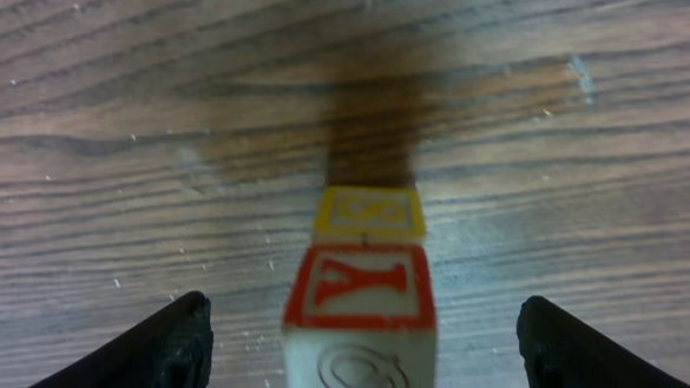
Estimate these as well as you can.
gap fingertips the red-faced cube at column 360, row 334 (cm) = 2.5
